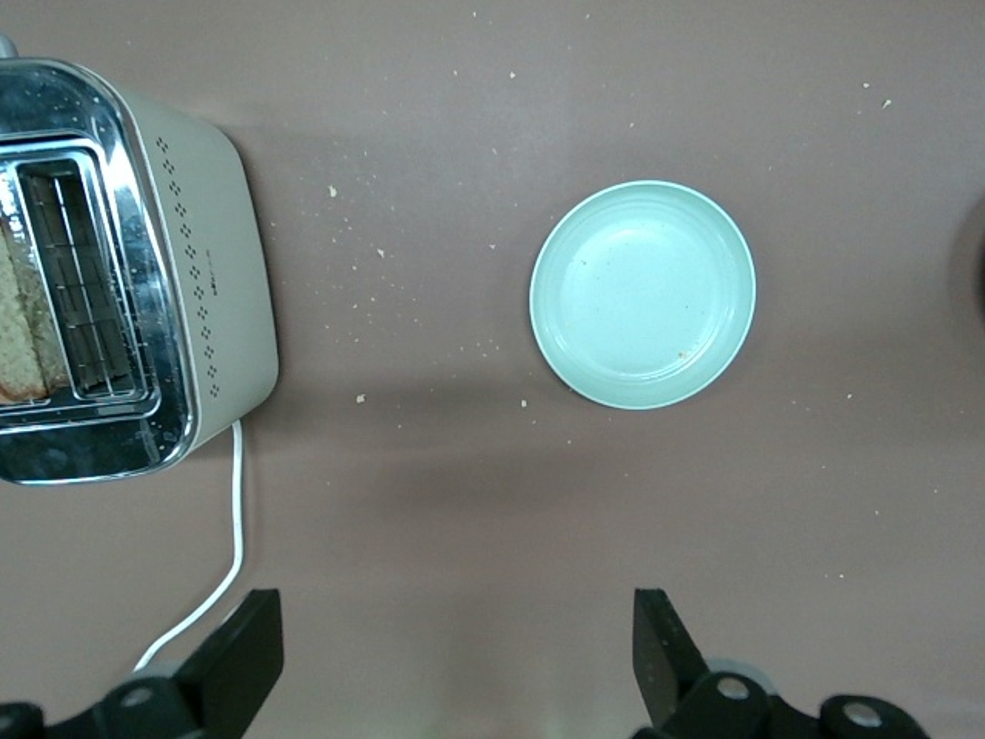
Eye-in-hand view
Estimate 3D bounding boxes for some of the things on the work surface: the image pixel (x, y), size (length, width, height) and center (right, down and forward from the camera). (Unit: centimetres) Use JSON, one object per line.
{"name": "light turquoise plate", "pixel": [642, 294], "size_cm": [19.4, 19.2, 1.7], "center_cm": [13.2, -6.3, 53.0]}

